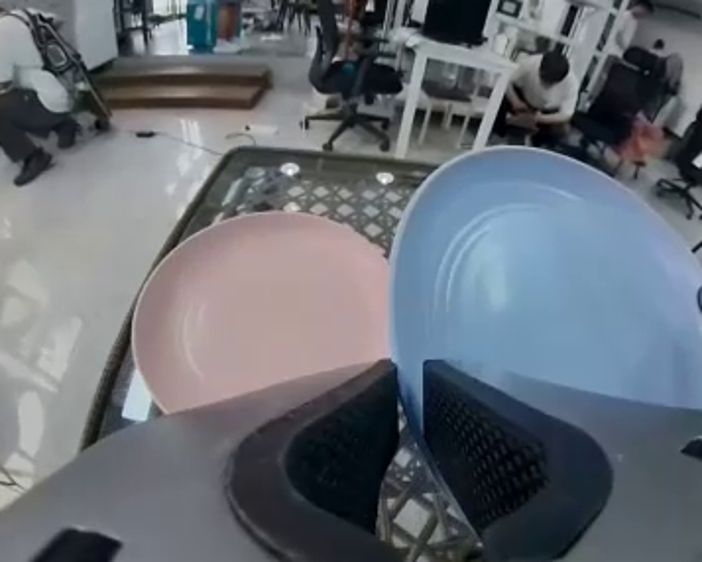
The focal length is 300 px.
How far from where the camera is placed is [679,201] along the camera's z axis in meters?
1.936

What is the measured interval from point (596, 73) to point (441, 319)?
10.379 feet

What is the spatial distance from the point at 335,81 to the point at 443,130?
3.336 feet

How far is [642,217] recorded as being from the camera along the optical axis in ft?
0.431

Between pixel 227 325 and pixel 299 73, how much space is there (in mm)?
2886

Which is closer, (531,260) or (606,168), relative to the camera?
(531,260)

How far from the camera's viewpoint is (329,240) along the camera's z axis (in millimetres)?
343

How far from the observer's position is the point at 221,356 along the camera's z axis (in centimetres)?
27.1

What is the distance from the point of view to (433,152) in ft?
6.014

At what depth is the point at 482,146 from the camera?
1.557m

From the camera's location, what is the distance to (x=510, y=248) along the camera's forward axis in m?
0.147

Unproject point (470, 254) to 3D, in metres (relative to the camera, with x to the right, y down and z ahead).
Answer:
(0.062, -0.012, 0.146)

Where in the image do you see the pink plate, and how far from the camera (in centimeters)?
(260,307), 30.9 centimeters

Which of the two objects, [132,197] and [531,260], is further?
[132,197]

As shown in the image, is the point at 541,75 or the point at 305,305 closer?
the point at 305,305

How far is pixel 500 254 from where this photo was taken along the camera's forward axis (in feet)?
0.482

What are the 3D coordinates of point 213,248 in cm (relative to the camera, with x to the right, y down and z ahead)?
(-15.2, -3.2, 32.2)

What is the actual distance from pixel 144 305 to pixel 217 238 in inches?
4.10
